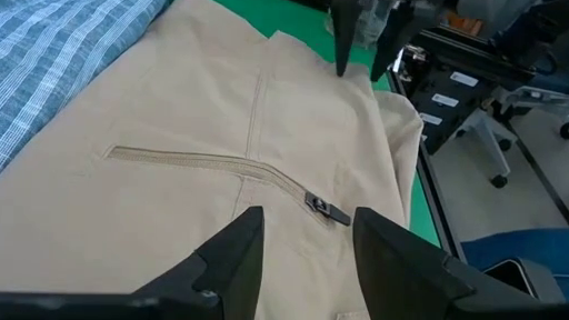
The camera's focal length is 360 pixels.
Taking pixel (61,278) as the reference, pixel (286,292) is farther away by 0.036 m.
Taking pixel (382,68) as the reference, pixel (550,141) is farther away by 2.107 m.
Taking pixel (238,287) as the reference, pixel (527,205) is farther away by 1.842 m.
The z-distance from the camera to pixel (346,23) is 0.334 m.
